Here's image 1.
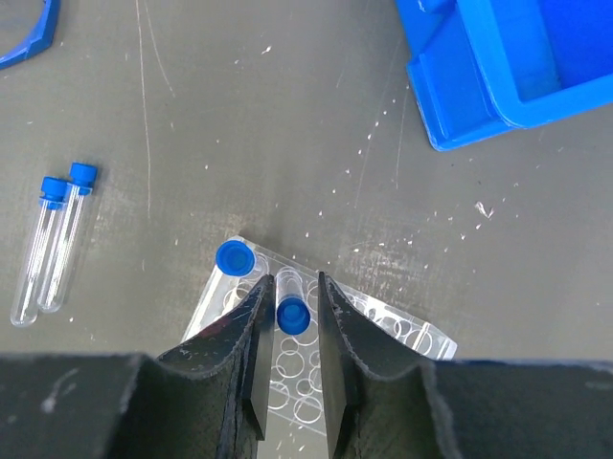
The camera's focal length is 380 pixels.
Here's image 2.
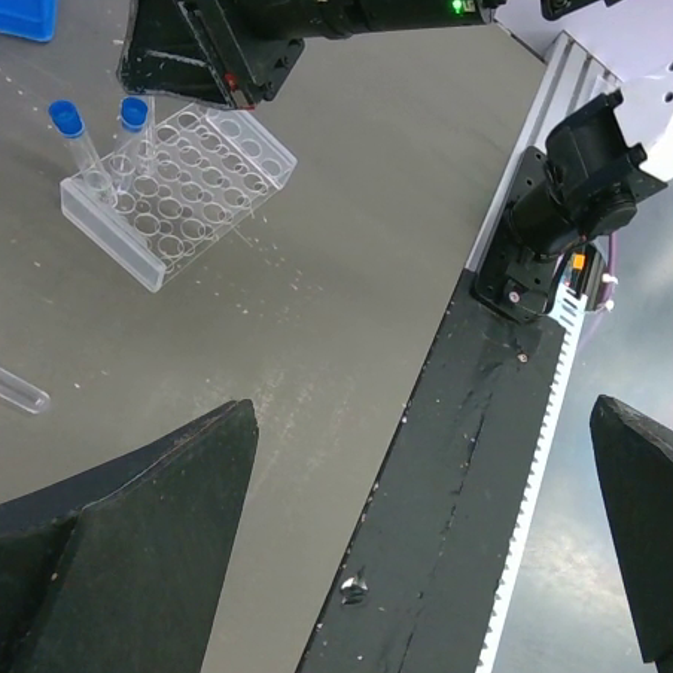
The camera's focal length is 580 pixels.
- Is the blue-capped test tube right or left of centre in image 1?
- Left.
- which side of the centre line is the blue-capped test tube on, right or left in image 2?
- Left.
